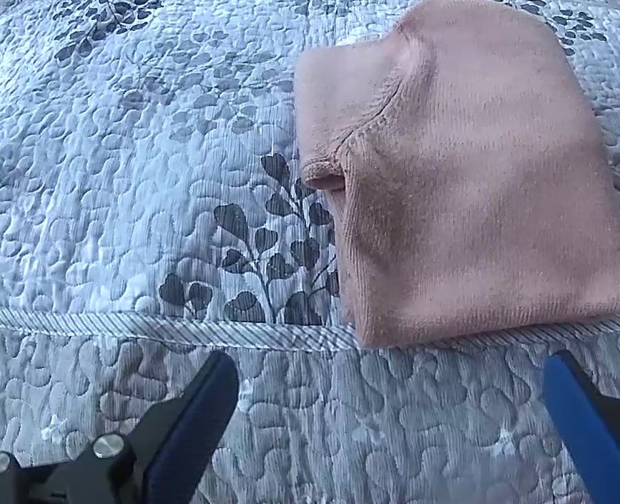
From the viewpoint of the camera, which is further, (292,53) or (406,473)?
(292,53)

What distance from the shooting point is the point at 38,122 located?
385mm

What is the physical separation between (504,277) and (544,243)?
0.123 ft

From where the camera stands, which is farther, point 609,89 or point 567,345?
point 609,89

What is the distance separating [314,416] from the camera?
0.892 feet

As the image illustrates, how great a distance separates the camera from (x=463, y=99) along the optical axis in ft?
0.983

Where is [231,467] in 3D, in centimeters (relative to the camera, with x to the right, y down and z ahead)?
(-5.4, 13.4, 25.2)

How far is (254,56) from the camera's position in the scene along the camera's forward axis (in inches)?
17.41

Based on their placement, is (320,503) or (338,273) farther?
(338,273)

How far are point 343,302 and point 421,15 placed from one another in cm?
25.2

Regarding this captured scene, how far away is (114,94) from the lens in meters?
0.407

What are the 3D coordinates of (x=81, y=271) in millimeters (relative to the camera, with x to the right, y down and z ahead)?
(-182, 16, 313)

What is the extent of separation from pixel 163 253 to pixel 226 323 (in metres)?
0.069

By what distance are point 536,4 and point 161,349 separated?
0.626m

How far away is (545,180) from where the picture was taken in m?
0.262

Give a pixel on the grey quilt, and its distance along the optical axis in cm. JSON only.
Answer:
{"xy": [66, 131], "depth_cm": 38.1}

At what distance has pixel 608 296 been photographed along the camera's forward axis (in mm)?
245

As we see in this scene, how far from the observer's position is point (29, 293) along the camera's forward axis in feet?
0.984
